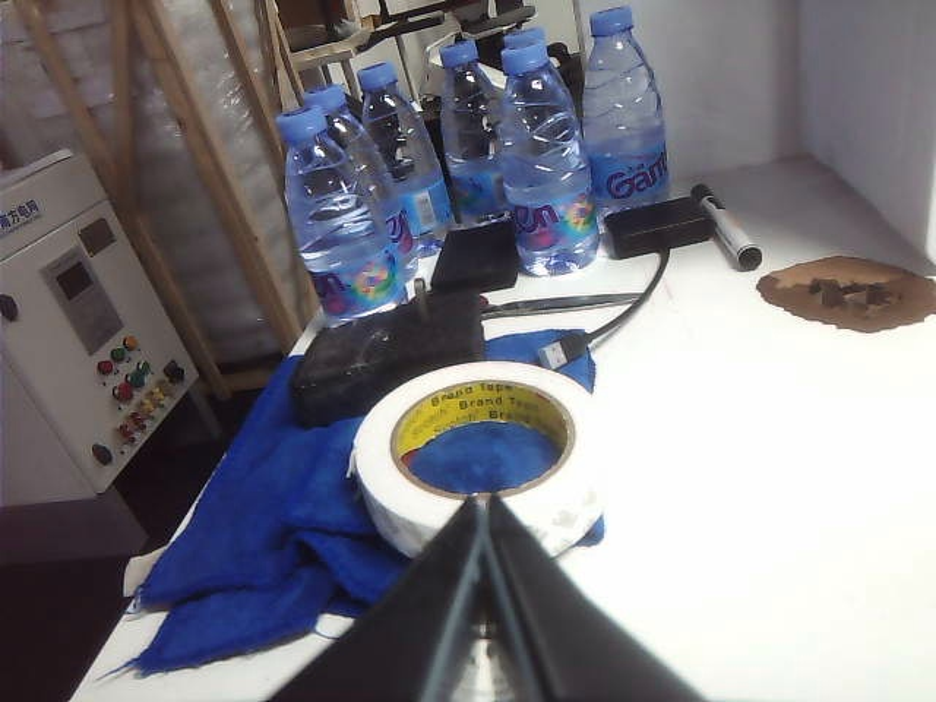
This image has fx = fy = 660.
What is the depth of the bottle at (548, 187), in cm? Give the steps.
True span ≈ 16.7 cm
Opposite edges: (520, 47), (565, 272)
Span in the image = √((565 − 520)² + (272 − 47)²) = 229 px
Depth = focal length × true span ÷ span in the image = 660 × 16.7 ÷ 229 = 48.1 cm
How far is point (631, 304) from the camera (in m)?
0.464
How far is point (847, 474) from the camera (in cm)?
29.8
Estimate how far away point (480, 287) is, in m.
0.536
